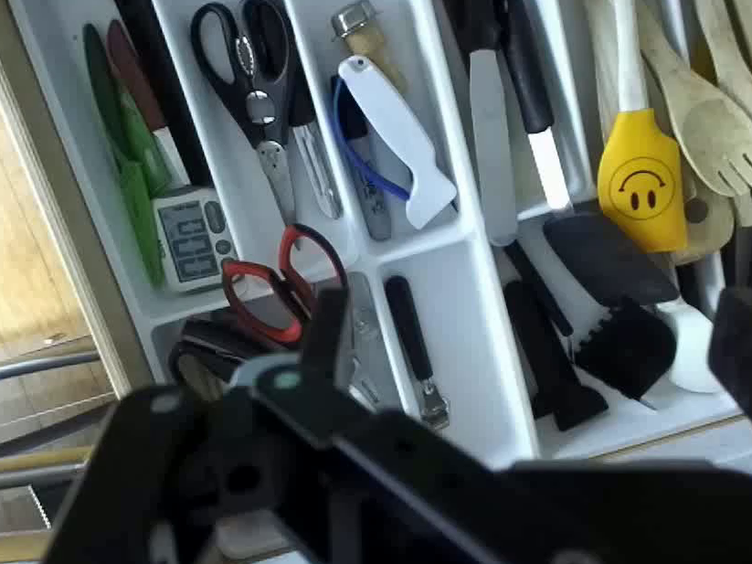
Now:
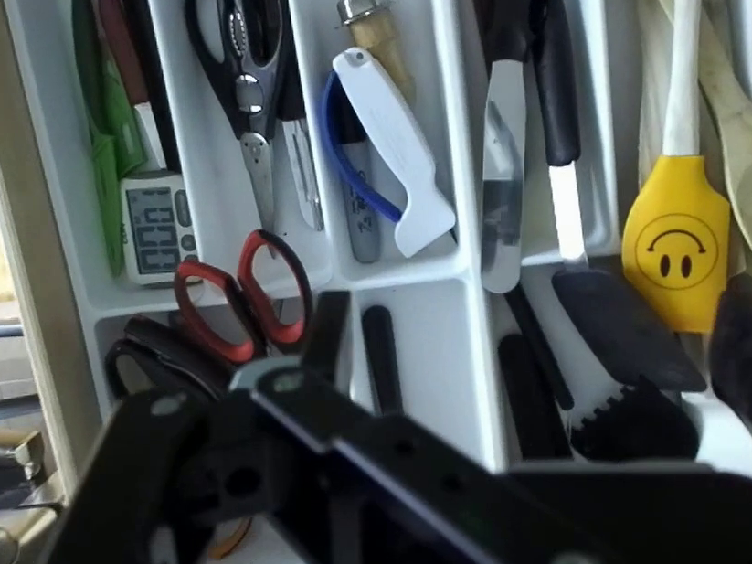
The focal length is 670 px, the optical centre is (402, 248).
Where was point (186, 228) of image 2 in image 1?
[219, 234]
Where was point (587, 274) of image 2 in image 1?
[573, 219]
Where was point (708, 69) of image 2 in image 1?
[646, 38]
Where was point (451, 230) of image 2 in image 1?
[453, 200]
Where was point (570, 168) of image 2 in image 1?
[547, 133]
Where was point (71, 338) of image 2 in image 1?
[132, 347]
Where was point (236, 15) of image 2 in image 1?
[242, 39]
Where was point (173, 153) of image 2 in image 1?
[201, 168]
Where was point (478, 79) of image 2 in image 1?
[457, 68]
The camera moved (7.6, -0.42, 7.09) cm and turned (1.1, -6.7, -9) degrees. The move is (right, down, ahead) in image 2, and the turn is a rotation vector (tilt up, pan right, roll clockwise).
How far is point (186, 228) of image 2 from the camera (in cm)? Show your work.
Match in image 1: (219, 234)
Lens distortion: small
With the camera's turn undone = (219, 234) rotated by (-1.1, 6.7, 9) degrees = (304, 225)
Parallax in x = 304 - 186 = 118 px
Pixels from centre = 304 - 402 = -98 px
Depth = (focal length · move right - pixels from centre · move ahead) / parallax = (670 · 7.6 - (-98) · 7.09) / 118 = (5092 - (-694.82)) / 118 = 5786.82 / 118 = 49.0 cm
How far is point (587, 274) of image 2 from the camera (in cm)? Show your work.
Match in image 1: (573, 219)
Lens distortion: small
With the camera's turn undone = (573, 219) rotated by (-1.1, 6.7, 9) degrees = (661, 265)
Parallax in x = 661 - 587 = 74 px
Pixels from centre = 661 - 402 = 259 px
Depth = (focal length · move right - pixels from centre · move ahead) / parallax = (670 · 7.6 - 259 · 7.09) / 74 = (5092 - 1836.31) / 74 = 3255.69 / 74 = 44.0 cm
